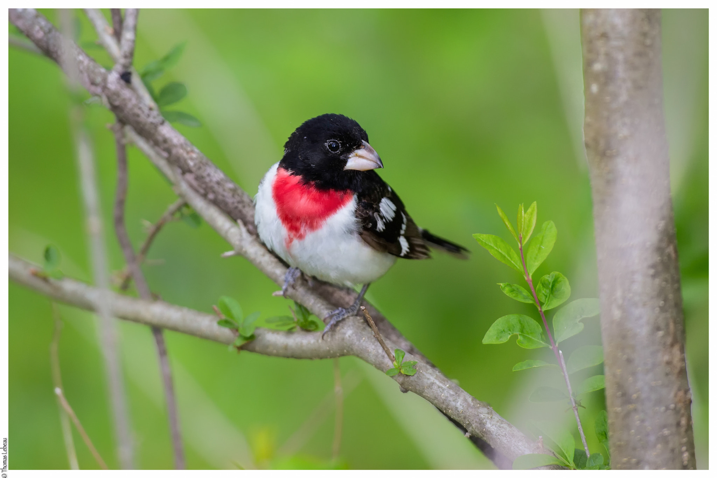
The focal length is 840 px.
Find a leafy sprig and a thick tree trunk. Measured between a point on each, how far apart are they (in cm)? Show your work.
Leafy sprig: at (544, 335), depth ≈ 37.9 cm
Thick tree trunk: at (634, 242), depth ≈ 31.9 cm
Offset in the image plane ≈ 4.7 cm
Depth offset = 37.9 − 31.9 = 6.0 cm
Distance = √(offset in the image plane² + depth offset²) = √(4.7² + 6.0²) = 7.6 cm
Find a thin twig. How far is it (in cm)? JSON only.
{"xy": [98, 256], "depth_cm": 31.7}
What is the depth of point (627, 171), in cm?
32.1
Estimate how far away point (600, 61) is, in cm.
32.1
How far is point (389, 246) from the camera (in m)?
0.555
